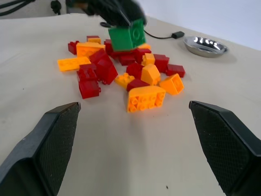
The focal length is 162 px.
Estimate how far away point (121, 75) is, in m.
0.310
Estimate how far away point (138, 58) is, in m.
0.370
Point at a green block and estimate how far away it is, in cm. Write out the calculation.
Pixel: (127, 36)
Edge pixels: (125, 27), (132, 49)
Apparent size = sqrt((132 - 125)^2 + (49 - 27)^2) = 23 px
True size: about 3.1 cm
Distance = focal length * true size / apparent size = 162 * 3.1 / 23 = 21.8 cm
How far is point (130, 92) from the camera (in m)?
0.238
